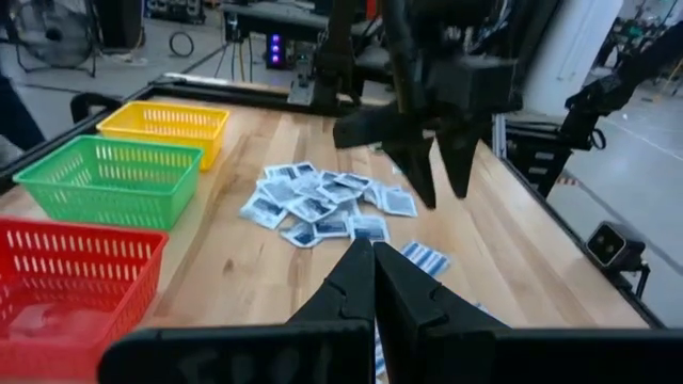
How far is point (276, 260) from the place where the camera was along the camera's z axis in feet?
1.08

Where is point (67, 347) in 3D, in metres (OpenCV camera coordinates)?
(-0.175, 0.097, 0.216)

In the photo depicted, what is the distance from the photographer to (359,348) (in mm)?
35

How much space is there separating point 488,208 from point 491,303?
157mm

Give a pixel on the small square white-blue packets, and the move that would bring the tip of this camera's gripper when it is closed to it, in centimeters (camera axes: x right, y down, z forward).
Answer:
(319, 205), offset (-3.9, -0.7, 29.2)

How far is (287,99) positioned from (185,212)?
0.33m

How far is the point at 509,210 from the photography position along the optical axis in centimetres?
44.9

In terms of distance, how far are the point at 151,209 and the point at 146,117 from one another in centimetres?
22.3

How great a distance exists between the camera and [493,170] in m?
0.53

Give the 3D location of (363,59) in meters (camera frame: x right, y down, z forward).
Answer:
(0.042, -0.299, 0.760)

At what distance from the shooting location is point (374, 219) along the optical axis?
0.40 meters

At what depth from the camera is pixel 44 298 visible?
291mm

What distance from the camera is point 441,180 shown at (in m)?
0.49

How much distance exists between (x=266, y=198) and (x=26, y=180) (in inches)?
8.97

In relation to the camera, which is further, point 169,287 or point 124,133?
point 124,133

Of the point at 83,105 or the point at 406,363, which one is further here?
the point at 83,105

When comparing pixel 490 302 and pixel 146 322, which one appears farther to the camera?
pixel 490 302

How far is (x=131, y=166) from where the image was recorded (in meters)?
0.42
